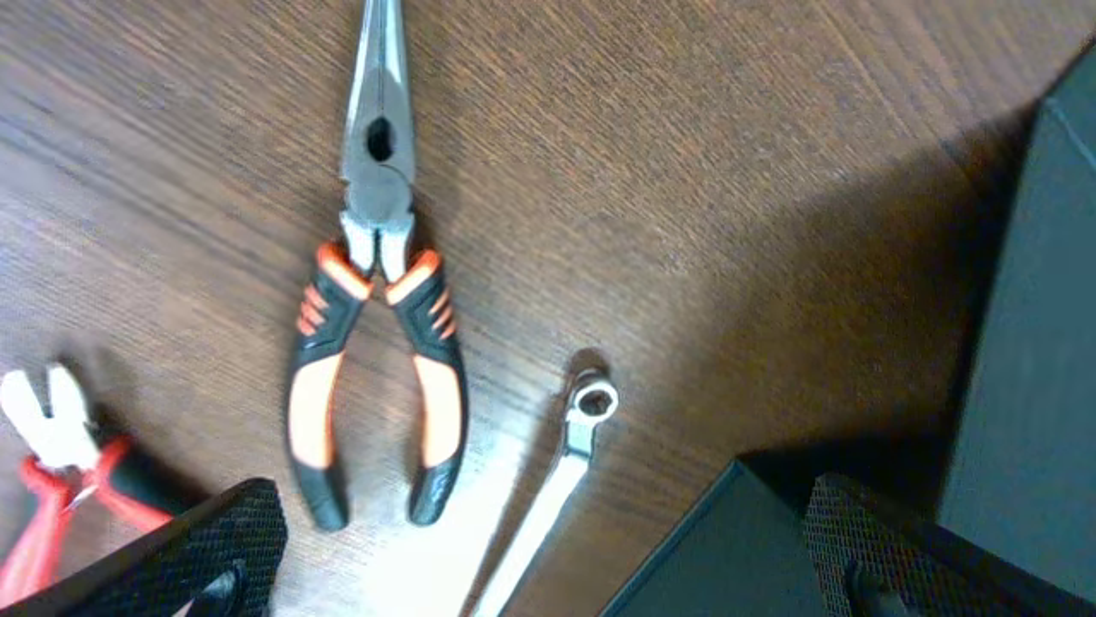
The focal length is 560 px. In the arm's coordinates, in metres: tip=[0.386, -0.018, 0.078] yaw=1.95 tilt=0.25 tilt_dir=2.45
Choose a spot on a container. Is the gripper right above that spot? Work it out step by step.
Container: pixel (1036, 309)
Where the gripper would land: (485, 321)
Error right in the picture ≈ 0.192 m
Error up in the picture ≈ 0.000 m
Picture right, in the arm's axes = (cos(yaw), sin(yaw)) = (cos(1.95), sin(1.95)) = (-0.370, 0.929)
Picture up, in the arm's axes = (-sin(yaw), cos(yaw)) = (-0.929, -0.370)
Move = error right × picture right + error up × picture up = 0.192 × (-0.370, 0.929) + 0.000 × (-0.929, -0.370) = (-0.071, 0.178) m
Goal = tip + move = (0.386, -0.018) + (-0.071, 0.178) = (0.315, 0.160) m
Distance to move = √((-0.071)² + 0.178²) = 0.192 m
Lined up (within 0.02 m)? 0.192 ≥ 0.02, so no
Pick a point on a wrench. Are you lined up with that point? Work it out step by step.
Wrench: pixel (574, 449)
Where the gripper would land: (485, 321)
Error right in the picture ≈ 0.028 m
Error up in the picture ≈ -0.044 m
Picture right, in the arm's axes = (cos(yaw), sin(yaw)) = (cos(1.95), sin(1.95)) = (-0.370, 0.929)
Picture up, in the arm's axes = (-sin(yaw), cos(yaw)) = (-0.929, -0.370)
Move = error right × picture right + error up × picture up = 0.028 × (-0.370, 0.929) + (-0.044) × (-0.929, -0.370) = (0.031, 0.042) m
Goal = tip + move = (0.386, -0.018) + (0.031, 0.042) = (0.417, 0.024) m
Distance to move = √(0.031² + 0.042²) = 0.052 m
Lined up (within 0.02 m)? 0.052 ≥ 0.02, so no
